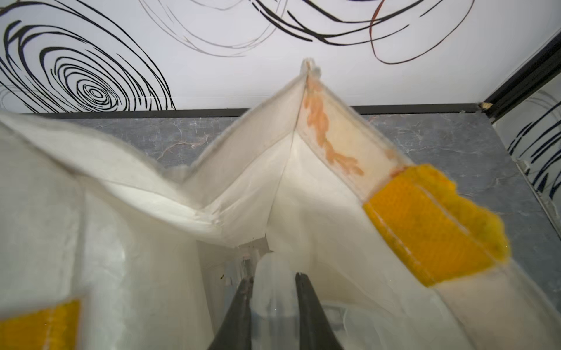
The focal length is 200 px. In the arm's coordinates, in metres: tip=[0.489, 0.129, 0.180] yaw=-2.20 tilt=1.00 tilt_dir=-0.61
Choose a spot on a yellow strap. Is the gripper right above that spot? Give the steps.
Yellow strap: pixel (445, 236)
Spot straight below the gripper: (275, 285)
Gap right in the picture ≈ 0.065 m
Gap up in the picture ≈ 0.015 m
Picture right, in the arm's axes = (cos(yaw), sin(yaw)) = (cos(-2.20), sin(-2.20)) = (-0.589, -0.808)
Picture up, in the arm's axes = (-sin(yaw), cos(yaw)) = (0.808, -0.589)
Move = gap right × picture right + gap up × picture up = 0.065 × (-0.589, -0.808) + 0.015 × (0.808, -0.589) = (-0.026, -0.061) m
Goal = tip + move = (0.489, 0.129) + (-0.026, -0.061) = (0.463, 0.068) m
Distance to move = √((-0.026)² + (-0.061)²) = 0.066 m
Lined up (within 0.02 m)? 0.066 ≥ 0.02, so no
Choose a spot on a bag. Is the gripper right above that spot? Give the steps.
Bag: pixel (121, 234)
Spot straight below the gripper: (275, 285)
Gap right in the picture ≈ -0.069 m
Gap up in the picture ≈ 0.018 m
Picture right, in the arm's axes = (cos(yaw), sin(yaw)) = (cos(-2.20), sin(-2.20)) = (-0.589, -0.808)
Picture up, in the arm's axes = (-sin(yaw), cos(yaw)) = (0.808, -0.589)
Move = gap right × picture right + gap up × picture up = -0.069 × (-0.589, -0.808) + 0.018 × (0.808, -0.589) = (0.055, 0.045) m
Goal = tip + move = (0.489, 0.129) + (0.055, 0.045) = (0.544, 0.174) m
Distance to move = √(0.055² + 0.045²) = 0.071 m
Lined up (within 0.02 m)? 0.071 ≥ 0.02, so no
